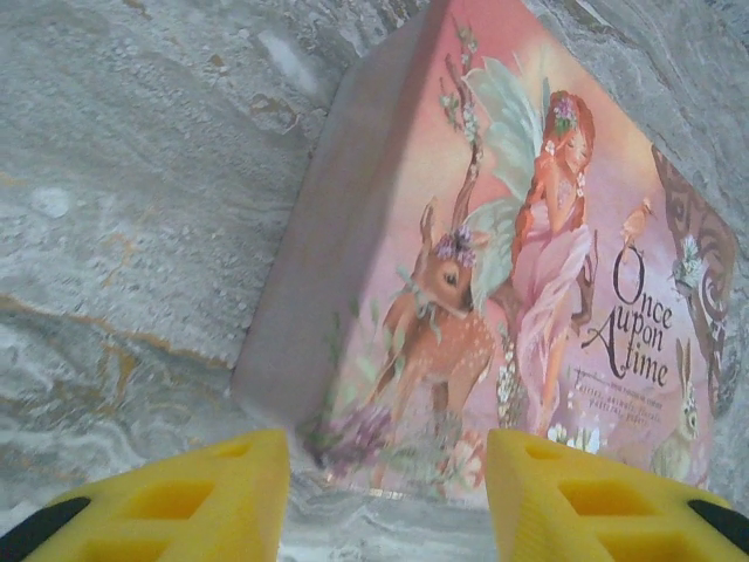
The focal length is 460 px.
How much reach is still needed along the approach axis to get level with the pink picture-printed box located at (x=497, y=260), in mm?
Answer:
78 millimetres
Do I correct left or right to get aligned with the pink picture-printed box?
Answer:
right
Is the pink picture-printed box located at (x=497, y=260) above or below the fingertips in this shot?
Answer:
above
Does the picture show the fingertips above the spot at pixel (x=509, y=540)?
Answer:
yes
